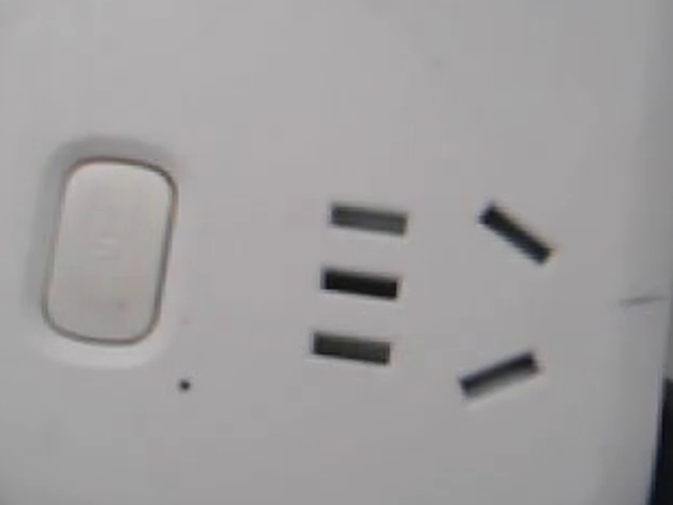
Q: Let me check the distance from pixel (273, 436) to pixel (388, 153). Answer in cm. Just the number.
A: 2.8
Q: Pixel (266, 103) is how far from pixel (600, 273)? Answer in cm. Just the number.
A: 3.4
Q: I need the actual distance from pixel (399, 186) to pixel (578, 449), not the on-screen one. Answer in cm. Just the number.
A: 2.8
